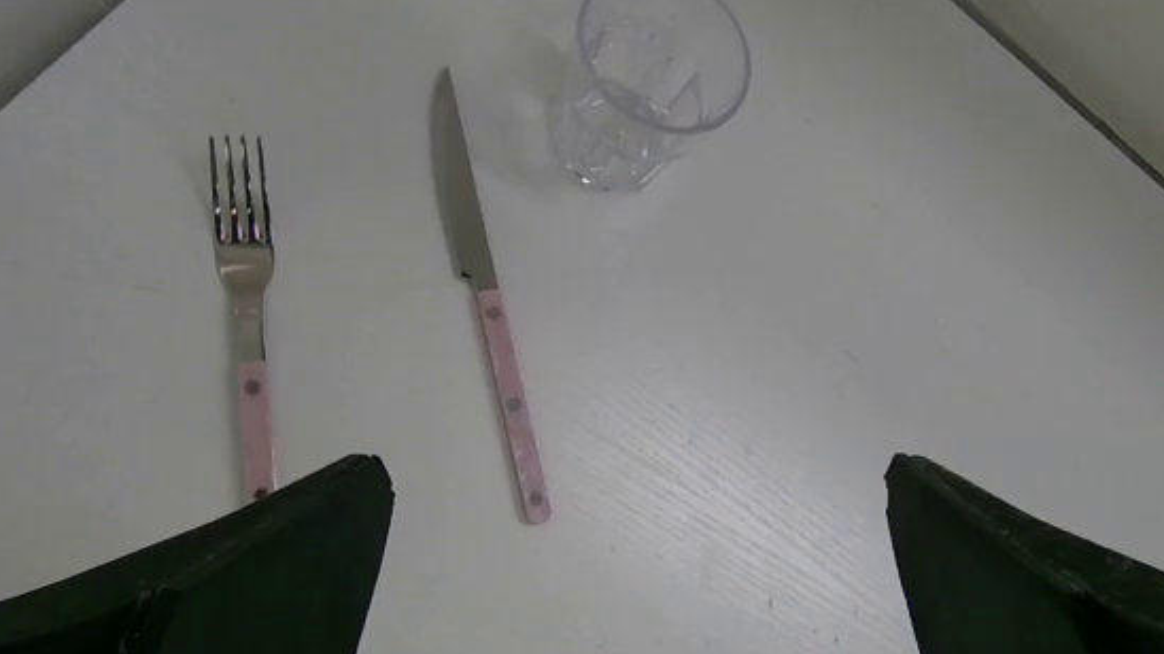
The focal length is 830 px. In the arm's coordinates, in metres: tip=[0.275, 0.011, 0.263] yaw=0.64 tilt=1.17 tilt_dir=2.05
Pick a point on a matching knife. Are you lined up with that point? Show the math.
Matching knife: pixel (489, 306)
Spot straight below the gripper: (456, 548)
Gap right in the picture ≈ 0.007 m
Gap up in the picture ≈ 0.115 m
Picture right, in the arm's axes = (cos(yaw), sin(yaw)) = (cos(0.64), sin(0.64)) = (0.802, 0.597)
Picture up, in the arm's axes = (-sin(yaw), cos(yaw)) = (-0.597, 0.802)
Move = gap right × picture right + gap up × picture up = 0.007 × (0.802, 0.597) + 0.115 × (-0.597, 0.802) = (-0.063, 0.096) m
New position = tip + move = (0.275, 0.011) + (-0.063, 0.096) = (0.212, 0.107) m
Distance to move = √((-0.063)² + 0.096²) = 0.115 m
Lined up (within 0.02 m)? 0.115 ≥ 0.02, so no
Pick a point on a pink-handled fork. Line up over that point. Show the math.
Pink-handled fork: pixel (243, 306)
Spot straight below the gripper: (456, 548)
Gap right in the picture ≈ -0.100 m
Gap up in the picture ≈ 0.103 m
Picture right, in the arm's axes = (cos(yaw), sin(yaw)) = (cos(0.64), sin(0.64)) = (0.802, 0.597)
Picture up, in the arm's axes = (-sin(yaw), cos(yaw)) = (-0.597, 0.802)
Move = gap right × picture right + gap up × picture up = -0.100 × (0.802, 0.597) + 0.103 × (-0.597, 0.802) = (-0.142, 0.023) m
New position = tip + move = (0.275, 0.011) + (-0.142, 0.023) = (0.133, 0.034) m
Distance to move = √((-0.142)² + 0.023²) = 0.144 m
Already lined up (within 0.02 m)? 0.144 ≥ 0.02, so no
